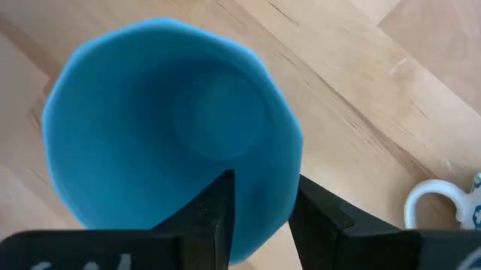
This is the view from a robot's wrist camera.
Suppose the image is rotated 180 degrees. Which of the teal mug near (194, 127) or the handle near (434, 186) would end up nearer the top edge?
=> The handle
Suppose a caption reads 'the teal mug near (194, 127) appears on the right side of the white mug near (467, 201)'. Is the caption in error?
=> Yes
Which side edge of the image is the handle near (434, 186) not close to, right or left?
=> Left
A caption banner slides in from one edge of the photo. From which edge, bottom or top, must it come to cover the handle near (434, 186) before the teal mug near (194, 127)?
=> Bottom
If a robot mixed up left and right and fetched what it thought was the left one of the white mug near (467, 201) and the teal mug near (194, 127) in this image, which would it bring, the white mug near (467, 201) or the teal mug near (194, 127)?
=> The white mug
Sliding the camera sideways to centre the handle near (434, 186), which way should it move, left or right?
=> Right
